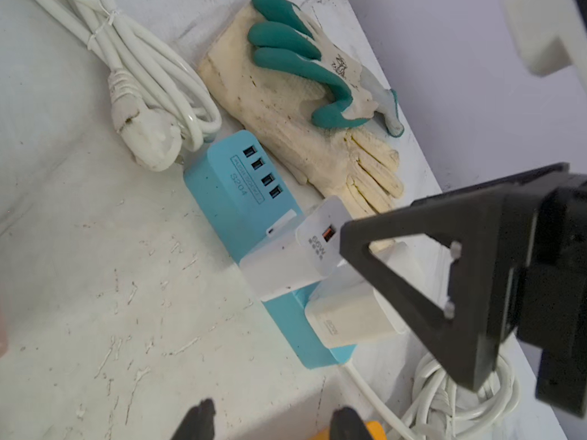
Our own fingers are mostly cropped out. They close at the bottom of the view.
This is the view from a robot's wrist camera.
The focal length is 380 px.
fingertips—the work glove at pixel (288, 39) distance in cm?
31.3
